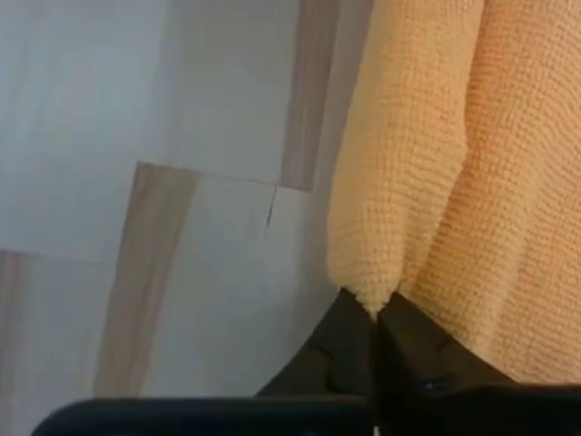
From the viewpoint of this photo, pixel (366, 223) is 9.2 centimetres away.
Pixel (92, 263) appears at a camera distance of 9.3 centimetres.
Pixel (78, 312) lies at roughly 9.2 centimetres from the camera.
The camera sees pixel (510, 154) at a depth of 9.9 centimetres.
